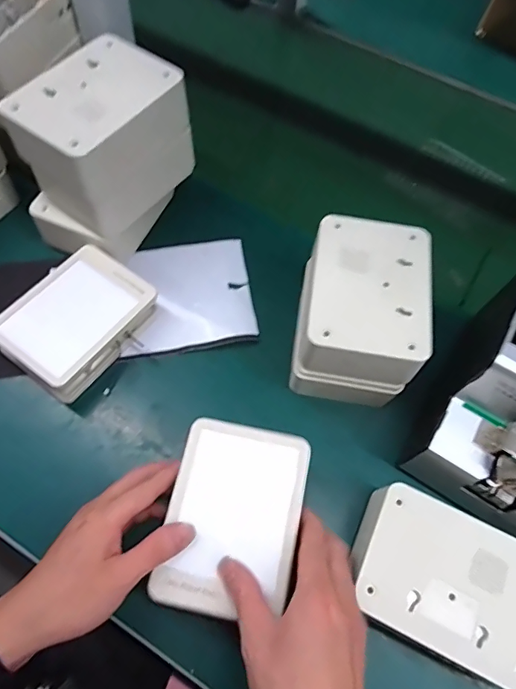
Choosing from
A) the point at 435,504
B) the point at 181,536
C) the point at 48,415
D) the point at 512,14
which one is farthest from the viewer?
the point at 512,14

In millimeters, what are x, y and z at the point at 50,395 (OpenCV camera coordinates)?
(-206, 50, 452)

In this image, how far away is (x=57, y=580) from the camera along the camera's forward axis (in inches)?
12.06

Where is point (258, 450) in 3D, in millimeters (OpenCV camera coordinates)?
(1, 85, 371)

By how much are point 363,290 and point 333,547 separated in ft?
0.688

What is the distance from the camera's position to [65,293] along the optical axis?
0.463m

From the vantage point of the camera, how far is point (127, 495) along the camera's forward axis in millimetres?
354

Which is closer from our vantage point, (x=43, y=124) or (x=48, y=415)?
(x=43, y=124)

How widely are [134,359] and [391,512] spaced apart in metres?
0.285

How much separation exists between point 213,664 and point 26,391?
29.4cm

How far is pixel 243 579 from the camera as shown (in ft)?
1.065

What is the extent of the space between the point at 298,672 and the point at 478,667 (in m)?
0.153

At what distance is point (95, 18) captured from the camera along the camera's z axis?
1.438 feet

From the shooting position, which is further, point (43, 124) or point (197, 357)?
point (197, 357)

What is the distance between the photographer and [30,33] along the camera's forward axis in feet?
1.357

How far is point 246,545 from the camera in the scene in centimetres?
35.3

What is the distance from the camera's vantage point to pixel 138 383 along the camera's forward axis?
460mm

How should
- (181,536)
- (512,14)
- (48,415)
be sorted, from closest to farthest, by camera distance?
(181,536), (48,415), (512,14)

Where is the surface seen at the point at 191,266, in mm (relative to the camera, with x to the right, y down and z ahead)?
(-76, -90, 522)

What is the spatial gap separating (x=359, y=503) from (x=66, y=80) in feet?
1.537

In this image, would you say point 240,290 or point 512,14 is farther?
point 512,14

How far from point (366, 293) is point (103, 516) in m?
0.276

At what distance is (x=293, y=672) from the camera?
0.908ft
